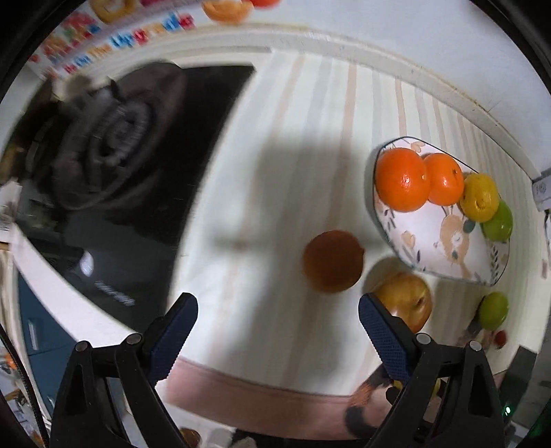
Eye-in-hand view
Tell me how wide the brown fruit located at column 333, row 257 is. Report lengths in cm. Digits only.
5.1
